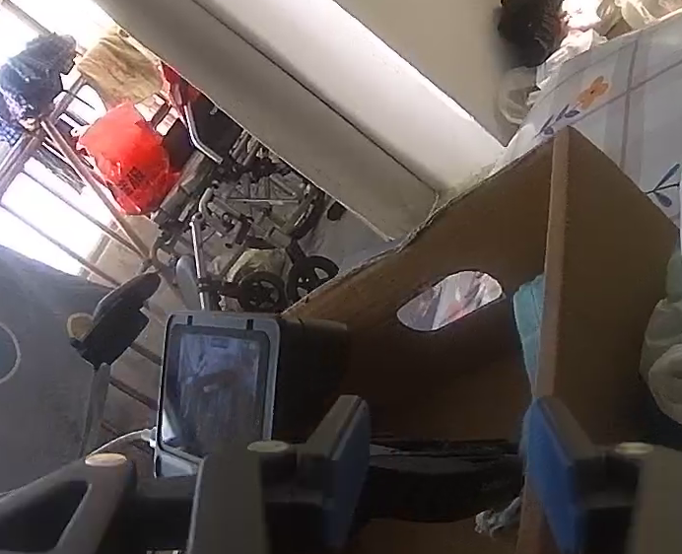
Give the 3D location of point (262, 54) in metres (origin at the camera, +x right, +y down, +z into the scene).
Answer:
(-0.197, -0.530, 1.720)

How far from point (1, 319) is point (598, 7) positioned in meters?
2.082

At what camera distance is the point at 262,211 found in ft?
6.818

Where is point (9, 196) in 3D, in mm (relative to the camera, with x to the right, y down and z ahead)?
(-1227, -277, 2512)

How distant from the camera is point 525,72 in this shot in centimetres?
173.4

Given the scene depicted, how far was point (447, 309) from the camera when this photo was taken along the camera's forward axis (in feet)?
1.551

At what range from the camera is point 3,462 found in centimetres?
223.5

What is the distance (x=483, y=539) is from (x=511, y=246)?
6.21 inches

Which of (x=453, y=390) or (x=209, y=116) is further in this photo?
(x=209, y=116)

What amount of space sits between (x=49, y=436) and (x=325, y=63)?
1558mm

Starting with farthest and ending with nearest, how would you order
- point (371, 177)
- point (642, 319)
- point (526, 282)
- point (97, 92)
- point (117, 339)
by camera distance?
point (97, 92) > point (117, 339) > point (371, 177) > point (526, 282) > point (642, 319)

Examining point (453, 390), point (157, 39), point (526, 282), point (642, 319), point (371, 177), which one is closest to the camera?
point (642, 319)

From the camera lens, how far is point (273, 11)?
62.93 inches

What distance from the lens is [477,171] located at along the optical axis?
1.798m

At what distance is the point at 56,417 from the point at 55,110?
1.070 meters

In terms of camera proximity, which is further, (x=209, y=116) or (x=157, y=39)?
(x=209, y=116)

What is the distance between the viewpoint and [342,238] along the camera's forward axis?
2294 mm

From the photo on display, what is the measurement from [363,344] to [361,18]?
1.213 meters

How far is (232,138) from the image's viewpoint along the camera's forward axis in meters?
1.985

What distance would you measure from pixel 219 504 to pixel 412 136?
1744 mm

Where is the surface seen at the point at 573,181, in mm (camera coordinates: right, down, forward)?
(100, -41, 309)

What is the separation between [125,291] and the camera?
2.100m

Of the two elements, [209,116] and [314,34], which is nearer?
[314,34]
